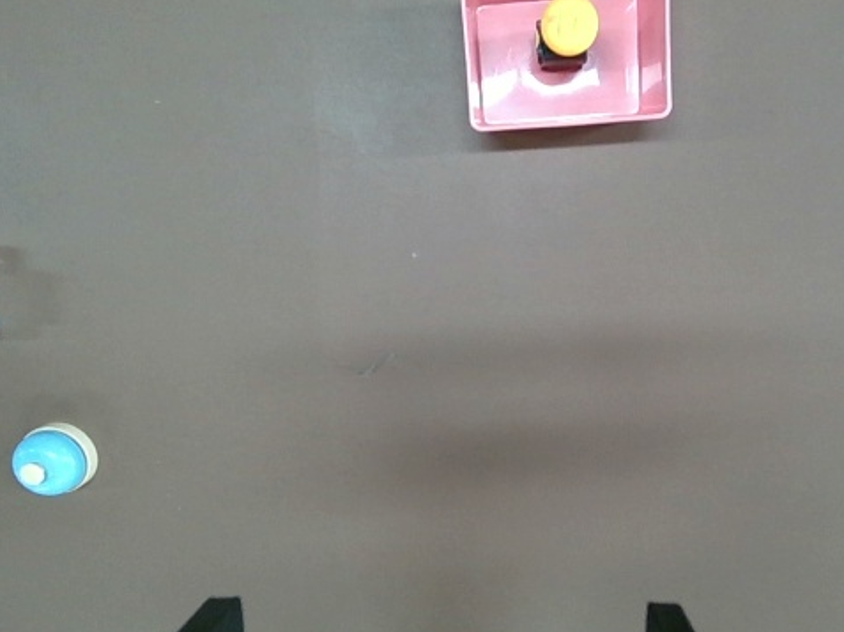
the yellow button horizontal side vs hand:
right
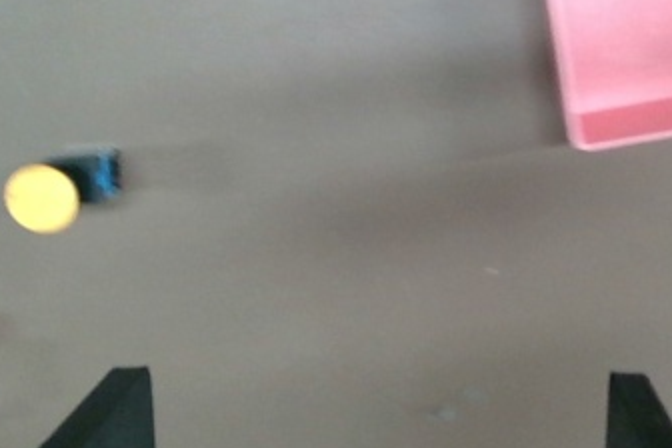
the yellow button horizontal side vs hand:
left
